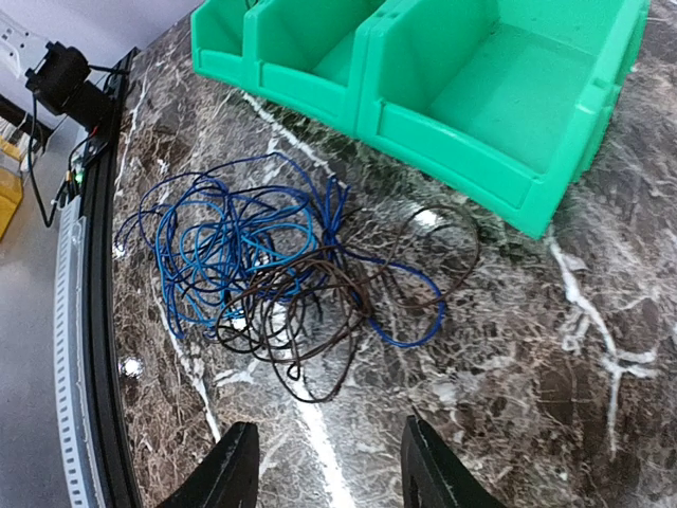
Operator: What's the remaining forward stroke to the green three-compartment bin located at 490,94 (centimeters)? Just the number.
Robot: 17.7
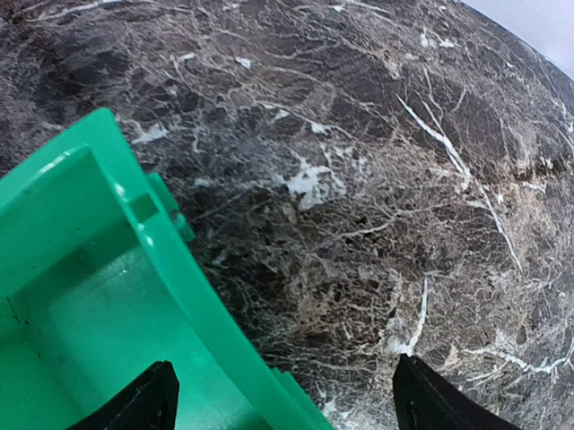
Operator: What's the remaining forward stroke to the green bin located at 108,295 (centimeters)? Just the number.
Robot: 4.5
